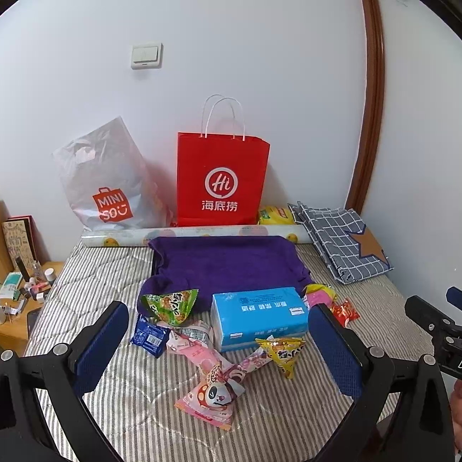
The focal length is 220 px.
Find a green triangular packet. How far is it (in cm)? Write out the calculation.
Pixel: (170, 306)
Edges: (168, 293), (172, 327)
Size in pixels = √((172 - 168)² + (327 - 293)²) = 34 px
Physical size ≈ 5.3 cm
Distance from the camera = focal length · physical size / size in pixels = 220 · 5.3 / 34 = 34.3 cm
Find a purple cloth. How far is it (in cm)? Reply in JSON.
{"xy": [229, 265], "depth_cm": 50.8}
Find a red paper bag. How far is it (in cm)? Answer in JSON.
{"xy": [221, 181], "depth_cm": 54.6}
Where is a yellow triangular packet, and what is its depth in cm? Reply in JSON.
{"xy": [282, 352], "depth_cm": 27.1}
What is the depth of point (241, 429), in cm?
21.1
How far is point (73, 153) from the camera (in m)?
0.384
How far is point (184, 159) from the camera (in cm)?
50.1
